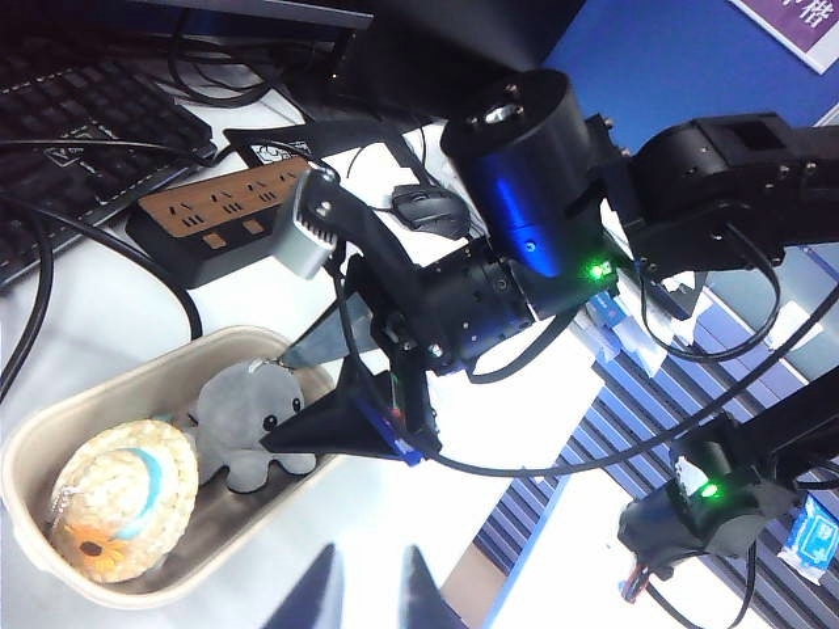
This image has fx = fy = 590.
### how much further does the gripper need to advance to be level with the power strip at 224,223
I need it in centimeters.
37.9 cm

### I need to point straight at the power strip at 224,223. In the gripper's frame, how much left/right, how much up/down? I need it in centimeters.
15.6 cm to the left, 8.4 cm down

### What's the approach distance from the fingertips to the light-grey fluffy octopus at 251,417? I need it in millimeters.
201 mm

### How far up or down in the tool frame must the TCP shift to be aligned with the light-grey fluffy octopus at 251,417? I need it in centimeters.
13.4 cm down

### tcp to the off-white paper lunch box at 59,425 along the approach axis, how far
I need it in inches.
6.4 in

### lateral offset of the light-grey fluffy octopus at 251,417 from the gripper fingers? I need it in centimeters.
9.4 cm to the left

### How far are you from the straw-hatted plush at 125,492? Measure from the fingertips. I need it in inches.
8.8 in

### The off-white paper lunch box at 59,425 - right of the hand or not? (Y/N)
N

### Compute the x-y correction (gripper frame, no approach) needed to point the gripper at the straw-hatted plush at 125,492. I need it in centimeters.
13.0 cm to the left, 12.2 cm down

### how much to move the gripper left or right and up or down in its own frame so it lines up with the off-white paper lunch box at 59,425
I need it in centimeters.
17.3 cm to the left, 10.9 cm down

